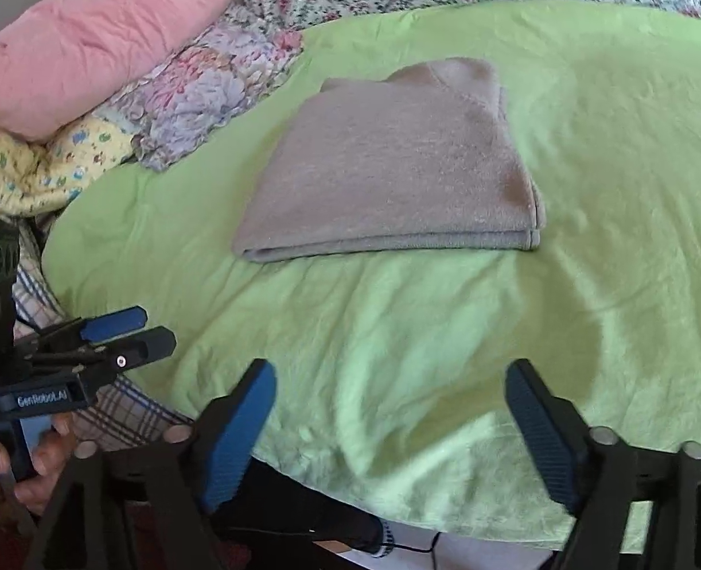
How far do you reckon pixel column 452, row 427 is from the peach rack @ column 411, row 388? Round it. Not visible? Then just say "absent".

absent

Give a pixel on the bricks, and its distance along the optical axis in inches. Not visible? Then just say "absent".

absent

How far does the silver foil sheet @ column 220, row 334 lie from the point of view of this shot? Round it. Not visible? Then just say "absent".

absent

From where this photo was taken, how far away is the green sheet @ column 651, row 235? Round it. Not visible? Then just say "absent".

Approx. 6 in.

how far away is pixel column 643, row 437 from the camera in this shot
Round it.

Approx. 4 in.

